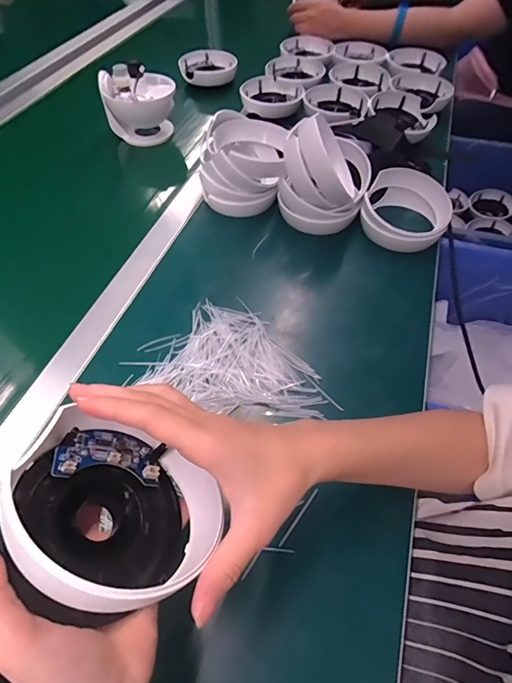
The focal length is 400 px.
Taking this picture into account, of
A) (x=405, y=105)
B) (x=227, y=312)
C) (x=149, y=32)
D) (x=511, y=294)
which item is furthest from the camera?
(x=149, y=32)

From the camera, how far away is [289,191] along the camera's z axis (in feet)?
1.71

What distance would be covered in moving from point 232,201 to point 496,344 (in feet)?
2.37

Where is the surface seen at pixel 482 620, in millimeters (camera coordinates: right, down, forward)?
(176, 217, 309)

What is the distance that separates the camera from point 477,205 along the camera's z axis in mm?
1210

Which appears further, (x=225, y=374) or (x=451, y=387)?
(x=451, y=387)

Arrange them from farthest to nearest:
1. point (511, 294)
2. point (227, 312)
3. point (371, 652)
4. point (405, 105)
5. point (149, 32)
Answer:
point (149, 32) > point (511, 294) > point (405, 105) > point (227, 312) > point (371, 652)

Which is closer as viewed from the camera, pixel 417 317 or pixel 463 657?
pixel 463 657

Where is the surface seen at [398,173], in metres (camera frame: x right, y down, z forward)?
(0.204, -0.240, 0.568)

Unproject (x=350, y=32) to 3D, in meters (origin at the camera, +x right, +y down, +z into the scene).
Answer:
(0.252, -0.827, 1.065)

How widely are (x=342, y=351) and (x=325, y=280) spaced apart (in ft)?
0.37

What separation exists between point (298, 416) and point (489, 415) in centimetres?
16.5

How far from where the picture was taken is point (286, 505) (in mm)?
217

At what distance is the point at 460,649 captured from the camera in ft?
1.04

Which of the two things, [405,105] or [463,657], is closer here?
[463,657]

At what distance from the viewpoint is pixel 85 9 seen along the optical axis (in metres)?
1.59

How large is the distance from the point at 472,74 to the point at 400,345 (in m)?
1.23

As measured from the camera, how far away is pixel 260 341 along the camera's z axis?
1.444ft

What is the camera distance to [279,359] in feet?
1.41

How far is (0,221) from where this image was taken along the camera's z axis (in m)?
0.88

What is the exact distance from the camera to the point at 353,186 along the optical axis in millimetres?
565

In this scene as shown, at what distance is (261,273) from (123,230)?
0.55m

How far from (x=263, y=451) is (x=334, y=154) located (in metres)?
0.49
